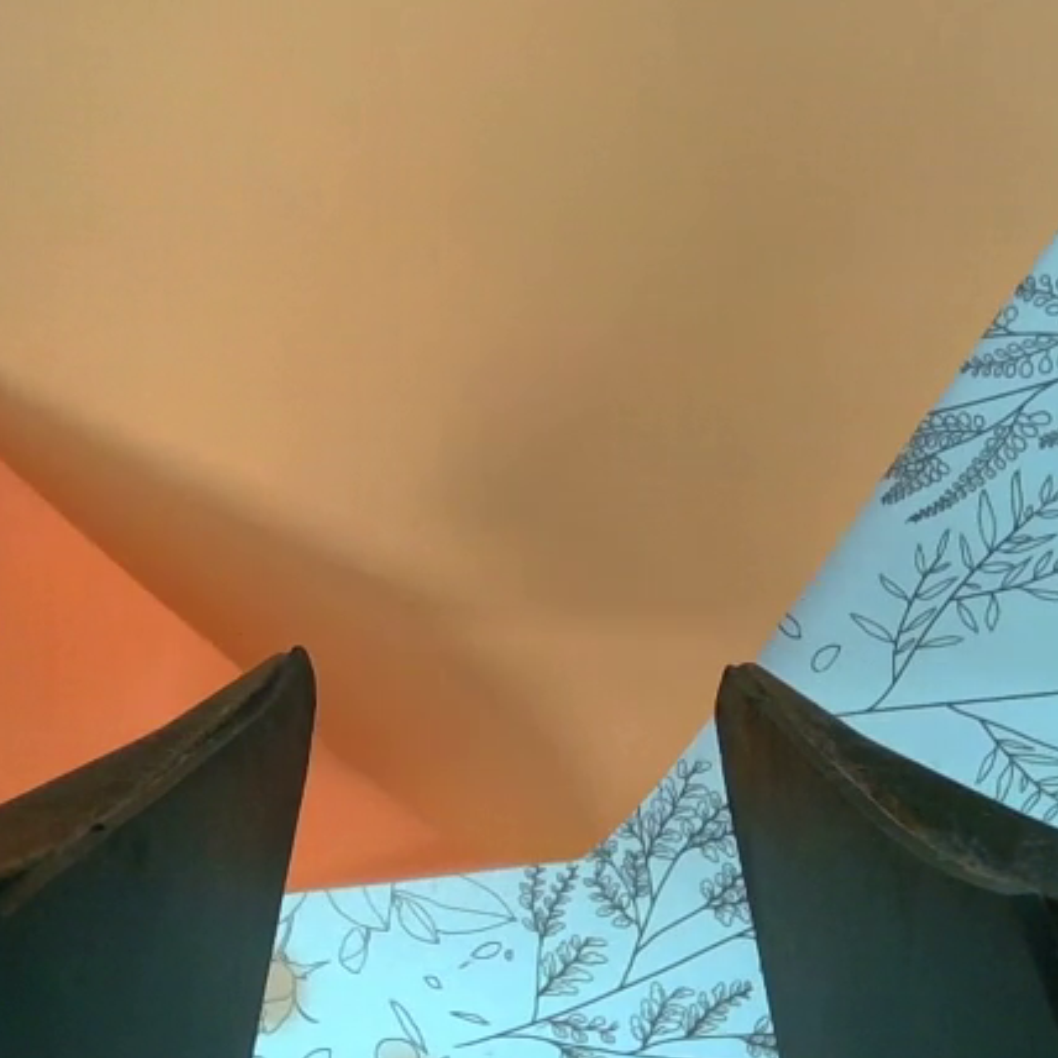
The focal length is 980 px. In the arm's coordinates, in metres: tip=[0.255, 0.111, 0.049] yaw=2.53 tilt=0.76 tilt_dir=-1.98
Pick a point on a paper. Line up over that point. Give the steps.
Paper: at (473, 332)
Where the gripper would land: (554, 632)
Error right in the image ≈ -0.015 m
Error up in the image ≈ 0.057 m
Image right, in the arm's axes = (cos(yaw), sin(yaw)) = (cos(2.53), sin(2.53)) = (-0.819, 0.574)
Image up, in the arm's axes = (-sin(yaw), cos(yaw)) = (-0.574, -0.819)
Move = error right × image right + error up × image up = -0.015 × (-0.819, 0.574) + 0.057 × (-0.574, -0.819) = (-0.020, -0.055) m
Target = tip + move = (0.255, 0.111) + (-0.020, -0.055) = (0.235, 0.056) m
Length of the move = √((-0.020)² + (-0.055)²) = 0.059 m
Lined up to begin with (within 0.02 m)? 0.059 ≥ 0.02, so no
